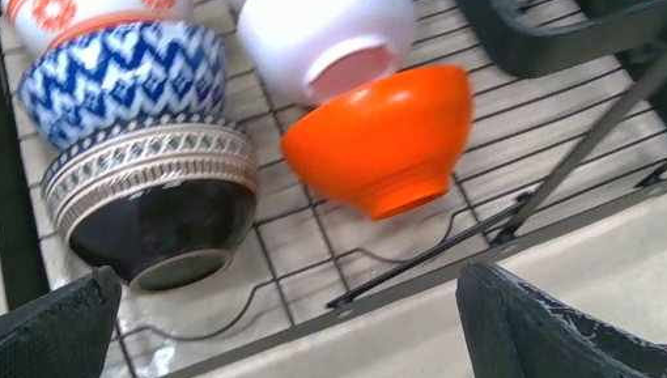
The straight-line distance between the blue-patterned bowl located at (119, 75) and the spot at pixel (634, 89) is 219 millimetres.
The orange bowl located at (381, 137) sits 270 millimetres from the camera.
The blue-patterned bowl located at (119, 75) appears at a camera distance of 268 millimetres.
In camera coordinates, the spot at pixel (219, 60) has a depth of 311 millimetres.
distance from the orange bowl located at (381, 137) to the spot at pixel (530, 238) is roughly 136 millimetres
The spot at pixel (636, 275) appears at a camera distance of 355 millimetres.
Of the spot at pixel (634, 89) and the spot at pixel (98, 230), the camera is farther from the spot at pixel (98, 230).
From the look of it, the spot at pixel (76, 110) is 271 millimetres from the camera.
